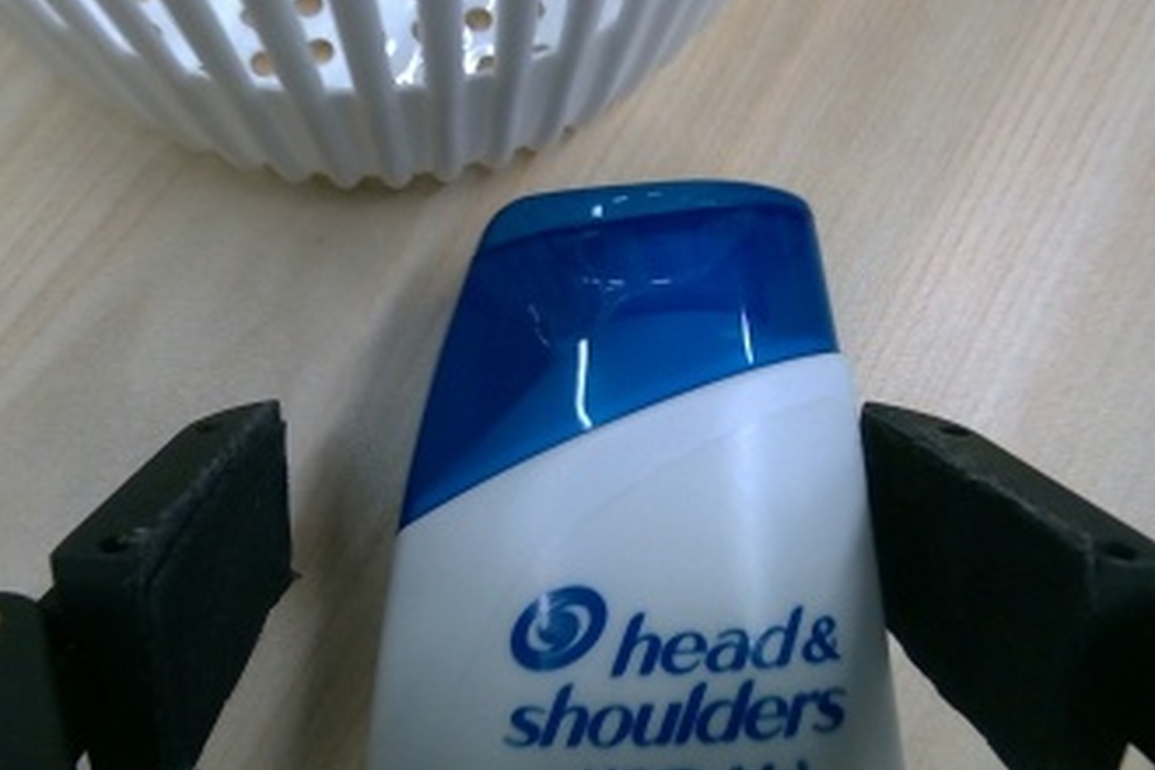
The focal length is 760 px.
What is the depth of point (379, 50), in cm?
7.8
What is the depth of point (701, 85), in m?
0.123
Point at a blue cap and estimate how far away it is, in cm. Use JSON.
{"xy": [642, 292], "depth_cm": 8.1}
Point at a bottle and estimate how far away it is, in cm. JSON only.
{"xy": [631, 666], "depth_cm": 7.3}
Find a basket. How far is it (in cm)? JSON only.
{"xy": [355, 78], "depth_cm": 8.2}
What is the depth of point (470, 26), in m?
0.079
